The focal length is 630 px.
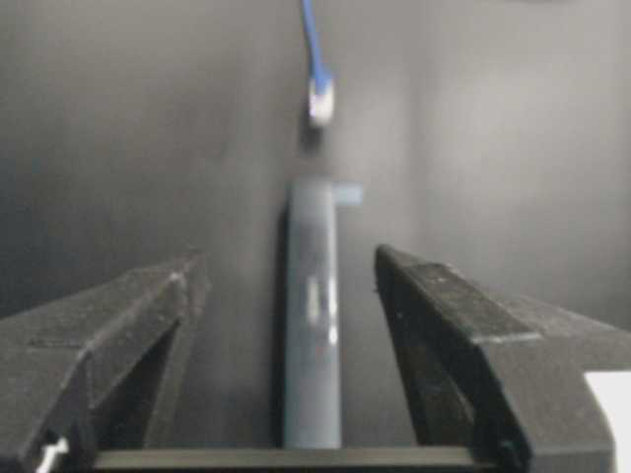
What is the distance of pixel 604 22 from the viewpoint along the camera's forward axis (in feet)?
1.208

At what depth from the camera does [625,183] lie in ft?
1.156

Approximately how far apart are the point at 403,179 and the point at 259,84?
0.102 metres

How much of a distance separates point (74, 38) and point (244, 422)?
0.236 meters

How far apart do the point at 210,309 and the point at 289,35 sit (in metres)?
0.168

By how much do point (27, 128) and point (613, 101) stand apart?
0.336 metres

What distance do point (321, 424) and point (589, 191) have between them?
202 mm

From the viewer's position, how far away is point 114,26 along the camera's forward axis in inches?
14.27

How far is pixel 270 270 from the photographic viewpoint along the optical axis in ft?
1.122

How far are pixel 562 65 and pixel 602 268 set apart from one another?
0.123 m

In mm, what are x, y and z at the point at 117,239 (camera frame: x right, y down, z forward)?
(-101, 4, 340)

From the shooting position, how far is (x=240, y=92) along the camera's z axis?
1.212 feet

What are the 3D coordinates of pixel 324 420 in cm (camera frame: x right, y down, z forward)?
(0.9, 8.7, 28.9)

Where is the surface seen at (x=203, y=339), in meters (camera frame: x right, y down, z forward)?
(-0.053, 0.056, 0.331)

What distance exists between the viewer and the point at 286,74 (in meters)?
0.371

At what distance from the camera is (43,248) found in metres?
0.338

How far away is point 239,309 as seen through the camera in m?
0.336

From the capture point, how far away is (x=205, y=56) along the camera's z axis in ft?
1.208
